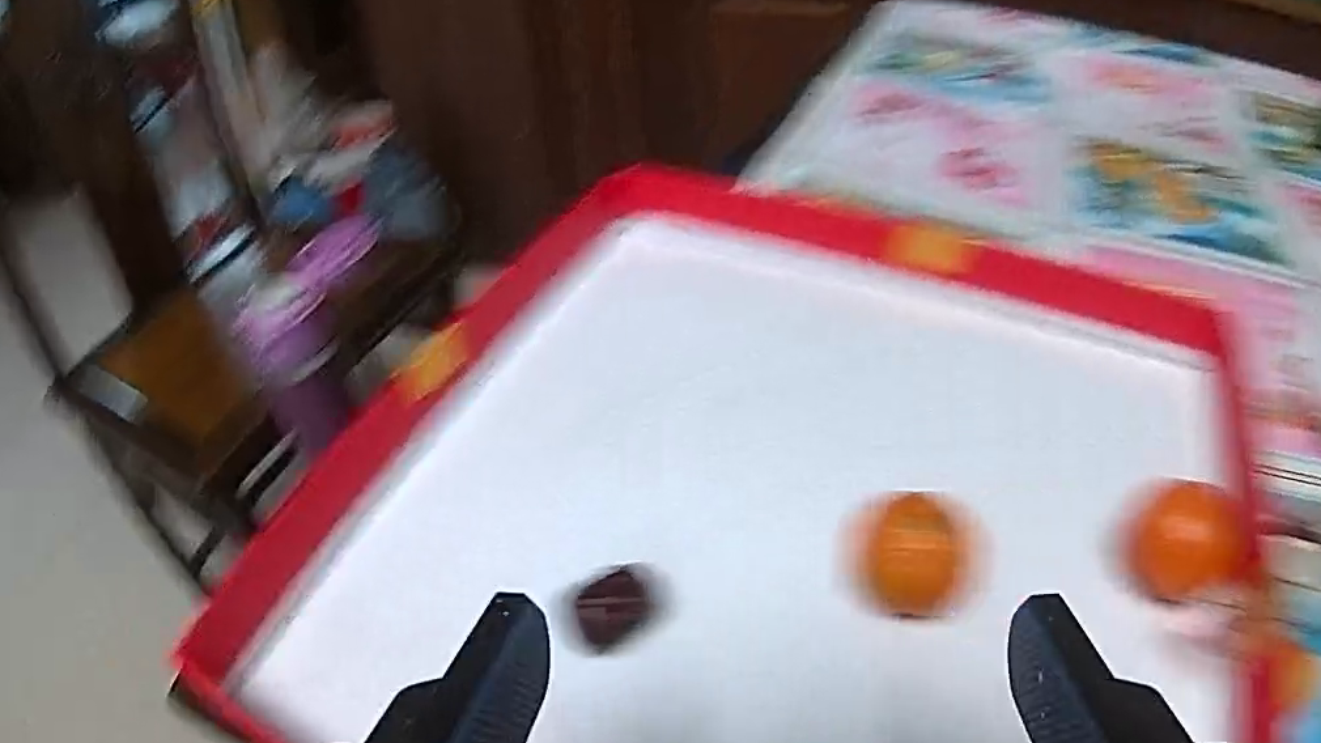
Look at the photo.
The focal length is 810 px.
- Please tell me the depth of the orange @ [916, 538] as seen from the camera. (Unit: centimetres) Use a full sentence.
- Looking through the camera, the orange @ [916, 538] is about 20 cm away.
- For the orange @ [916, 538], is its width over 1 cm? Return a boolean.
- True
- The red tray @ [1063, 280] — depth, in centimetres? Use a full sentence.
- The range from the camera to the red tray @ [1063, 280] is 30 cm.
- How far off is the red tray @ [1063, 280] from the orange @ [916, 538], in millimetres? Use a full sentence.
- The estimated distance from the red tray @ [1063, 280] to the orange @ [916, 538] is 152 mm.
